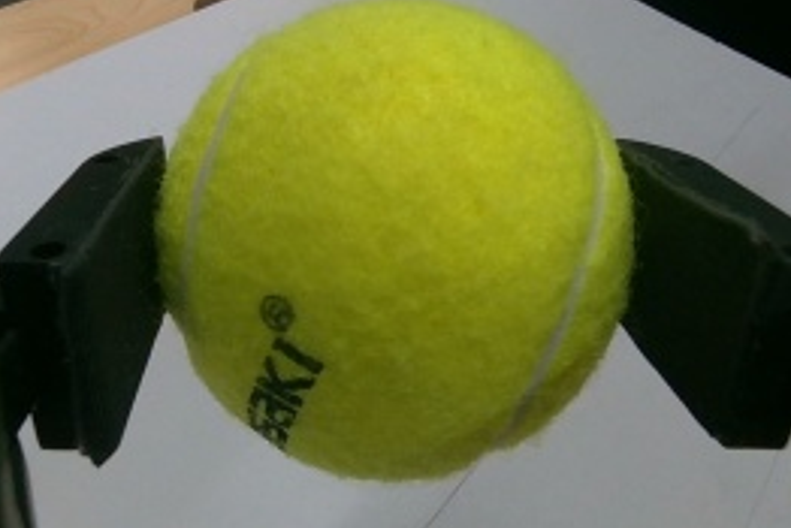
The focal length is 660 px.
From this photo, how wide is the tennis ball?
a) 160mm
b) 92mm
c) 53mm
c
